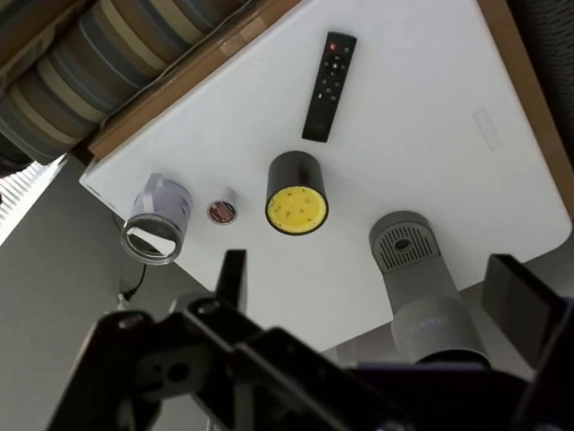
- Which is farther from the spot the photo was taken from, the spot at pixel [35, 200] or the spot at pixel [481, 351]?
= spot at pixel [35, 200]
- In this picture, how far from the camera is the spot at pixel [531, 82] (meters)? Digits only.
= 0.65
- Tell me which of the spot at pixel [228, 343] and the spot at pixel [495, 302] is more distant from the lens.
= spot at pixel [495, 302]
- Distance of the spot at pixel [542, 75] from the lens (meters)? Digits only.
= 0.68
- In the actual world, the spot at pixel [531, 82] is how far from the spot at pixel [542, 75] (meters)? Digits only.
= 0.05
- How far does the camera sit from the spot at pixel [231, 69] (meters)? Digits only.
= 0.61
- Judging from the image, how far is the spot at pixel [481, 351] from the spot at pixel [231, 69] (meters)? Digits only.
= 0.49
